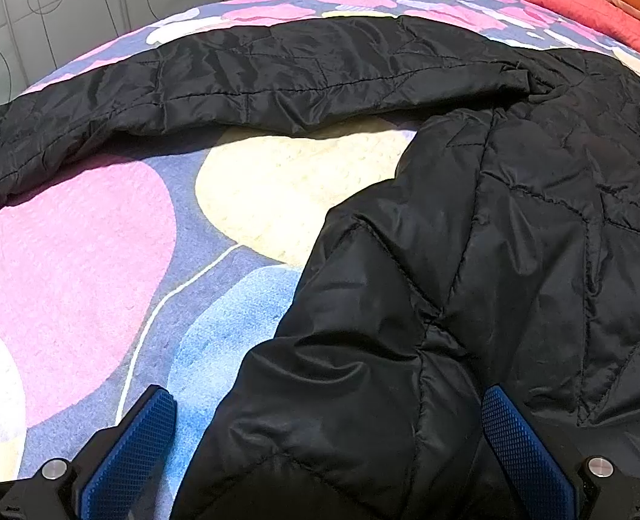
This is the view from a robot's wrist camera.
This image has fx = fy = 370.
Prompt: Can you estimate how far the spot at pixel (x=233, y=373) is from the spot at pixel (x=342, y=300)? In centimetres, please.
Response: 4.1 cm

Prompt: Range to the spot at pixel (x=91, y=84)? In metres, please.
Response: 0.194 m

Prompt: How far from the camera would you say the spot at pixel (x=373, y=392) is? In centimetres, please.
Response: 8.7 cm

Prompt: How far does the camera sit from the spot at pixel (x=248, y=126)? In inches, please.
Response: 7.1 in

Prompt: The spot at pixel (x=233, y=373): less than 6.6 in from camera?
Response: Yes

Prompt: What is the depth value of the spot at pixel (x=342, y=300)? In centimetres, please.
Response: 9.7 cm

